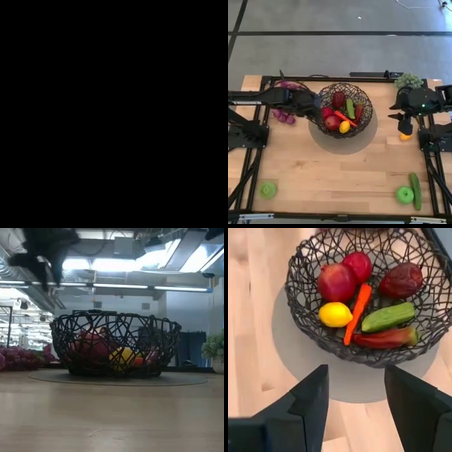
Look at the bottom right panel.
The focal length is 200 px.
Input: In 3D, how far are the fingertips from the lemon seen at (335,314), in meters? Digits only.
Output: 0.294
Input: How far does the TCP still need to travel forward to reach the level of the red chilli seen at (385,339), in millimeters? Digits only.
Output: 267
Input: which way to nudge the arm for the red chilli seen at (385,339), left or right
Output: right
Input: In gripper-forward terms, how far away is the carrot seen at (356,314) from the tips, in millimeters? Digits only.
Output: 314
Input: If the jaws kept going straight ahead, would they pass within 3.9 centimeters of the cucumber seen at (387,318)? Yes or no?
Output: no
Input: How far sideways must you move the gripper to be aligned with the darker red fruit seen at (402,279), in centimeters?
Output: right 11.4
